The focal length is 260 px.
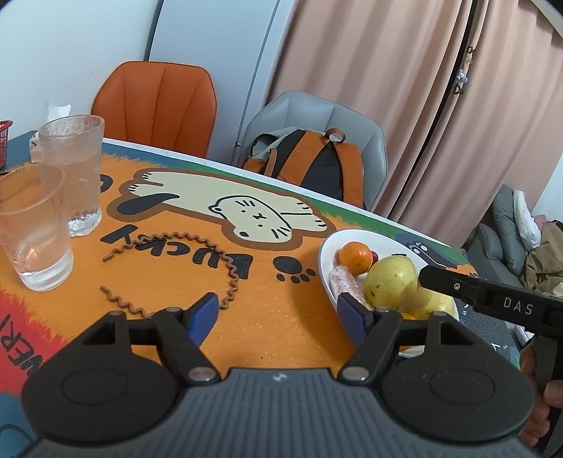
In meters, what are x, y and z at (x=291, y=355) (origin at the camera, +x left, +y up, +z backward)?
(-0.012, -0.109, -0.219)

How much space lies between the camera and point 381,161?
30.23 inches

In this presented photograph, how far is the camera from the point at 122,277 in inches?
8.84

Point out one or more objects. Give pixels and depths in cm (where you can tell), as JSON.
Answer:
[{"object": "orange", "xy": [355, 257], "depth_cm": 30.4}, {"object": "brown spiral cord", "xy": [233, 274]}, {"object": "plate", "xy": [326, 261], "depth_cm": 28.9}, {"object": "pear", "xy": [391, 280], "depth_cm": 25.7}]

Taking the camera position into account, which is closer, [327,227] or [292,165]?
[327,227]

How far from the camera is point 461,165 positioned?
1.398 m

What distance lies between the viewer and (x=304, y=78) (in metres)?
1.273

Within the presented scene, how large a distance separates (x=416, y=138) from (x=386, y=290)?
1455mm

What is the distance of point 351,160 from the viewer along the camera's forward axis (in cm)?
73.6

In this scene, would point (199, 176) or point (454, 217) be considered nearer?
point (199, 176)

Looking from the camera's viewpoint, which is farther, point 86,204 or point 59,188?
point 86,204

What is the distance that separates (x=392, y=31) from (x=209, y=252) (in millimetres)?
1542

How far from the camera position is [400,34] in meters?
1.033

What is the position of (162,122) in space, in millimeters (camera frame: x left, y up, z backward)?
(439, 421, -857)

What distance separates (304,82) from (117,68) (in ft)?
3.237

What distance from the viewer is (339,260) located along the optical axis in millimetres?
313

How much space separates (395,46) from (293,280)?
149.8 cm

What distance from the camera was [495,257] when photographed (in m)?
1.468
